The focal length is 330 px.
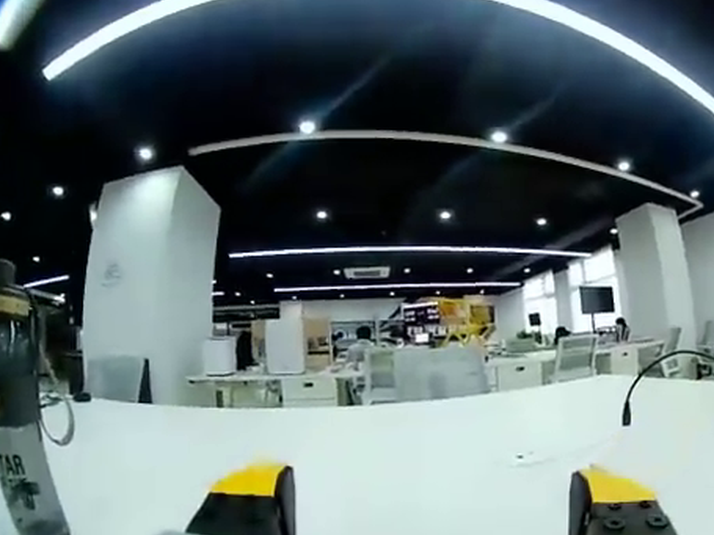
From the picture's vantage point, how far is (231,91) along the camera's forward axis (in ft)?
7.585

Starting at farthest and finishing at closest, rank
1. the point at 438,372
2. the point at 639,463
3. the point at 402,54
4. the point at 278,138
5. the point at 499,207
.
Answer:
the point at 499,207, the point at 278,138, the point at 402,54, the point at 438,372, the point at 639,463

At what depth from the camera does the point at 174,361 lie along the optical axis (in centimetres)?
232.7

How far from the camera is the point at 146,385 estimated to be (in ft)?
6.543

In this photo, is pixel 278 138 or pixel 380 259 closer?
pixel 278 138

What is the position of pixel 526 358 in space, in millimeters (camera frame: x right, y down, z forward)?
(1296, 690, 2240)

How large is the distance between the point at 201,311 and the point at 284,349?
1253 millimetres

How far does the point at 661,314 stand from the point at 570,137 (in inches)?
92.98

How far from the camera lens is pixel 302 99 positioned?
2.507m

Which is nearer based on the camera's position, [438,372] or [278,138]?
[438,372]

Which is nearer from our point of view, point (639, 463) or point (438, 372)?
point (639, 463)

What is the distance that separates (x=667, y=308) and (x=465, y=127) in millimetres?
3089

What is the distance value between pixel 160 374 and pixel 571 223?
547.6 centimetres

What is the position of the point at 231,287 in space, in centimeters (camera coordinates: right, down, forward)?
(-227.8, 30.2, 566.7)

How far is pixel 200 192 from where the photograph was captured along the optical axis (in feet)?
9.642

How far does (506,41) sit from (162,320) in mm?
3185

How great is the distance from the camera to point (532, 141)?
279.2 centimetres

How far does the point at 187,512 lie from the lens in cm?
27.7

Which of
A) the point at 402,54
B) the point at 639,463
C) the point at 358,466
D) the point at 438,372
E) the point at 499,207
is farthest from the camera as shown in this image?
the point at 499,207

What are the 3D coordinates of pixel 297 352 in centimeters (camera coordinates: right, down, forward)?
(-43.6, 58.4, 227.5)

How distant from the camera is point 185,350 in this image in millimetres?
2562

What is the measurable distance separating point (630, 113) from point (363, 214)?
3.500 m

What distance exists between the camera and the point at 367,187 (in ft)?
12.855
